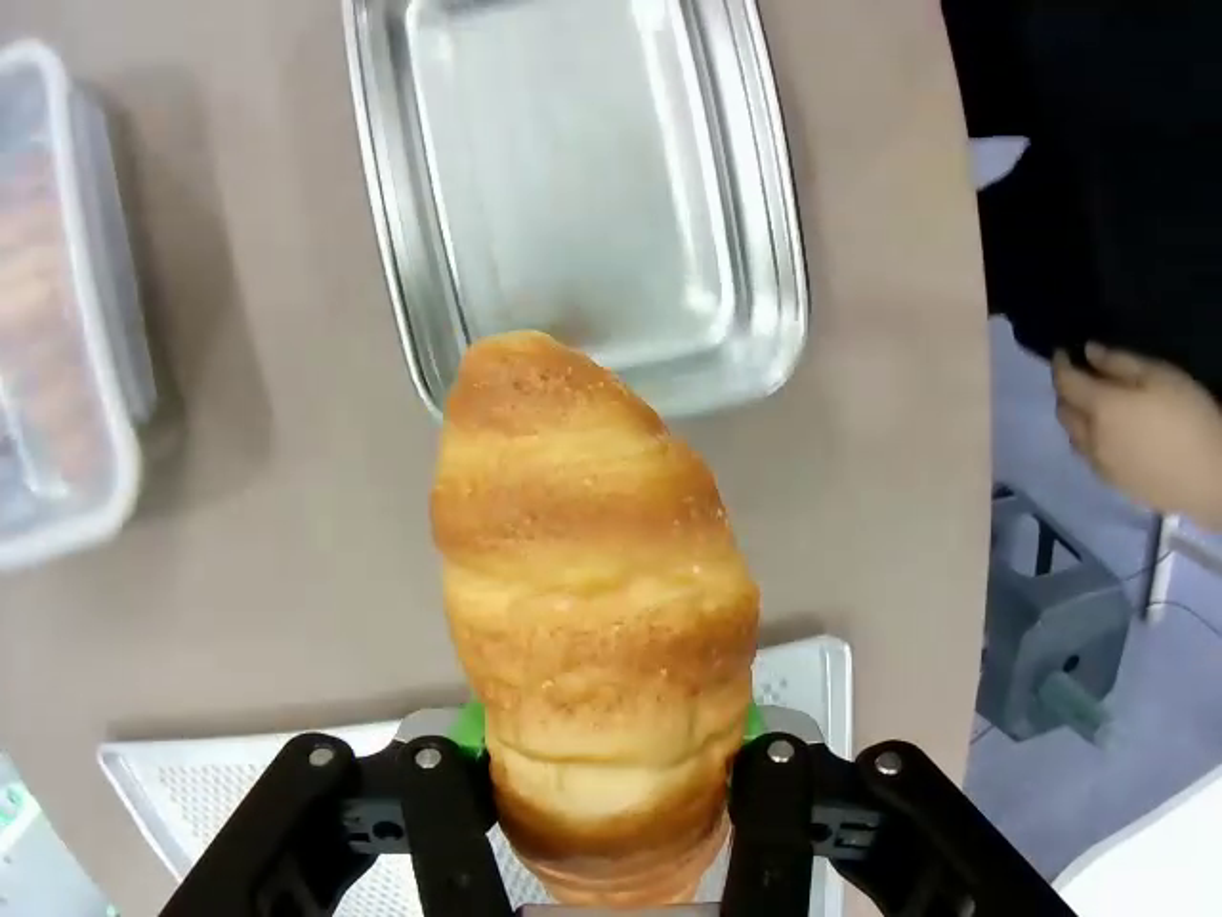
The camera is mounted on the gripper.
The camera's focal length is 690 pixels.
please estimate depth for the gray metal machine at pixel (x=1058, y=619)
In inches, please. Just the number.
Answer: 35.1
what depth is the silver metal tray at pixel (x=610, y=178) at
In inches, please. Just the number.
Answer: 9.7
